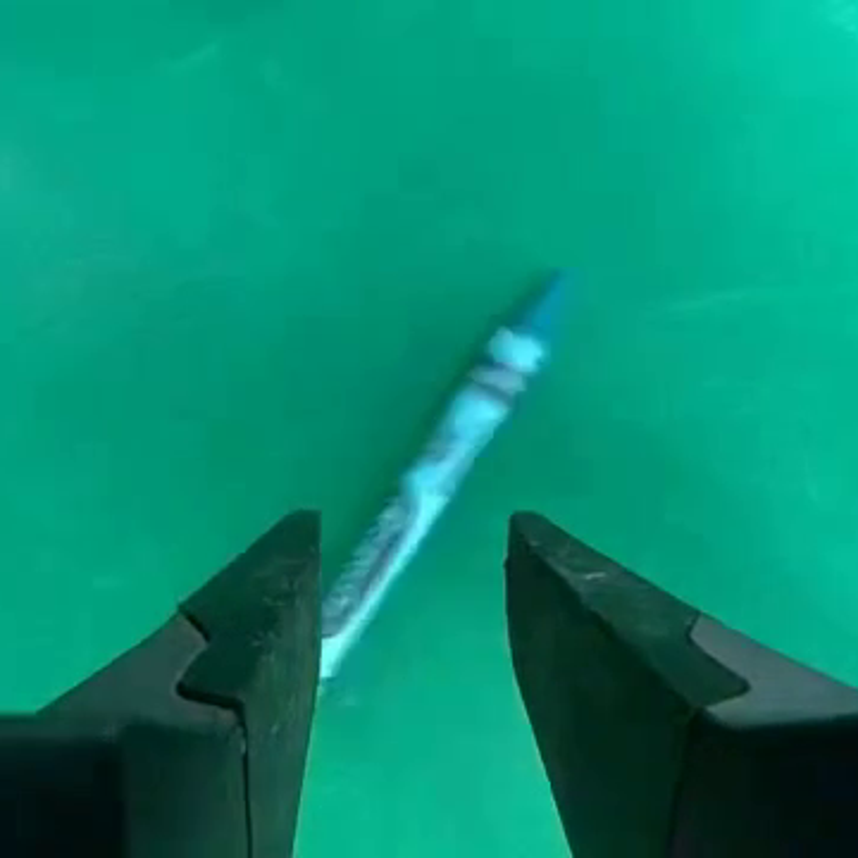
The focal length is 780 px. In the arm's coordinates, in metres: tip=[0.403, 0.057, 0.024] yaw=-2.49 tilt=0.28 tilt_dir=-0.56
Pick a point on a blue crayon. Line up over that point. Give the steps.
Blue crayon: pixel (511, 361)
Spot straight below the gripper: (431, 517)
Error right in the image: about 0.012 m
Error up in the image: about 0.027 m
Image right, in the arm's axes = (cos(yaw), sin(yaw)) = (cos(-2.49), sin(-2.49)) = (-0.795, -0.606)
Image up, in the arm's axes = (-sin(yaw), cos(yaw)) = (0.606, -0.795)
Move = error right * image right + error up * image up = 0.012 * (-0.795, -0.606) + 0.027 * (0.606, -0.795) = (0.007, -0.029) m
Target = tip + move = (0.403, 0.057) + (0.007, -0.029) = (0.410, 0.028) m
Distance to move = sqrt(0.007^2 + (-0.029)^2) = 0.030 m
Already lined up (within 0.02 m)? 0.030 >= 0.02, so no
